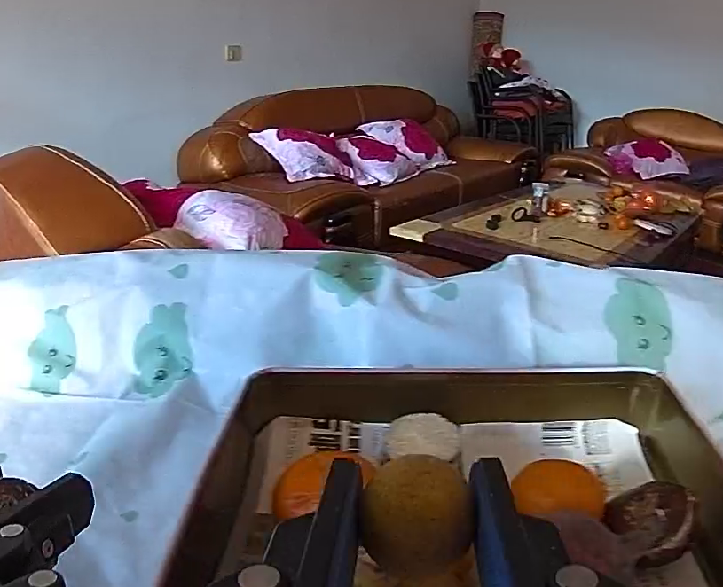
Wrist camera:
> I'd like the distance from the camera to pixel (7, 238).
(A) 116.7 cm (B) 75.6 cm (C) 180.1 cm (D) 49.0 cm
A
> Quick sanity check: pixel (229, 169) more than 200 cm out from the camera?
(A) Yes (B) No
A
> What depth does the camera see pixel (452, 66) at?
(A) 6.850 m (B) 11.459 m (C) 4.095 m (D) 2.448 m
C
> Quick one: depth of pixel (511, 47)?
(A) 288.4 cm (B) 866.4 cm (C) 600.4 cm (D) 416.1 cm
D
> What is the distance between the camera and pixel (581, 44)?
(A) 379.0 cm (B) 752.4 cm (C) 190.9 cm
A
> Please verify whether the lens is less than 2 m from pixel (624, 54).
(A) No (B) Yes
A
